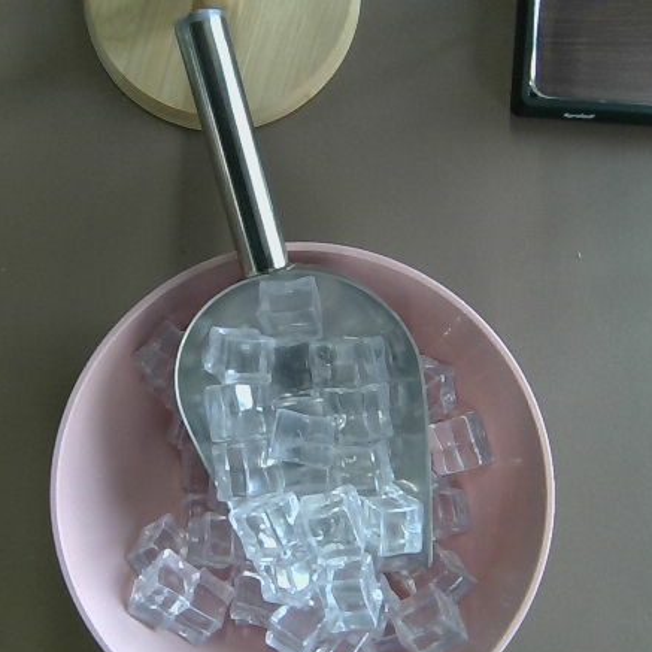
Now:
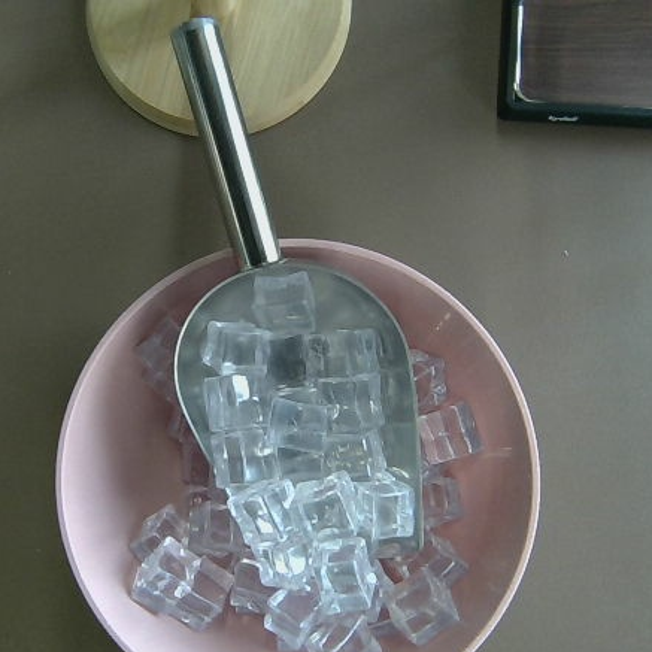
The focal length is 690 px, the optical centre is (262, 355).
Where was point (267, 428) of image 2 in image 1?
[271, 440]
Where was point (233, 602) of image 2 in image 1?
[233, 615]
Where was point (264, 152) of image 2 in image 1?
[269, 147]
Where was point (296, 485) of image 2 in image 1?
[300, 499]
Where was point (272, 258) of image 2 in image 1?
[279, 264]
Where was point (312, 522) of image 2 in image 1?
[317, 539]
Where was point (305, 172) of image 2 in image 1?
[310, 168]
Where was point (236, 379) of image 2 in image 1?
[239, 388]
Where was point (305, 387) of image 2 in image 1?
[310, 396]
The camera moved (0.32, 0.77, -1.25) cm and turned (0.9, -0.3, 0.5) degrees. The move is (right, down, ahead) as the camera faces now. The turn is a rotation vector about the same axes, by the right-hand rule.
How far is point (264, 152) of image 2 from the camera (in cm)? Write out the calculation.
Same point in image 1: (269, 147)
Lens distortion: small
Without the rotation = (269, 147) rotated by (-0.9, 0.3, -0.5) degrees = (271, 159)
Disparity in x = 271 - 264 = 7 px, too small to triangulate
Depth: about 39.3 cm
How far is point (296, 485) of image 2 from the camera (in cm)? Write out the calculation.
Same point in image 1: (300, 499)
Lens distortion: small
Without the rotation = (300, 499) rotated by (-0.9, 0.3, -0.5) degrees = (305, 510)
Disparity in y = 510 - 485 = 25 px
Pixels from centre = 510 - 355 = 155 px
Depth = (focal length * move down - pixels from centre * move ahead) / disparity = (690 * 0.77 - 155 * (-1.25)) / 25 = (531.3 - (-193.75)) / 25 = 725.05 / 25 = 29.0 cm
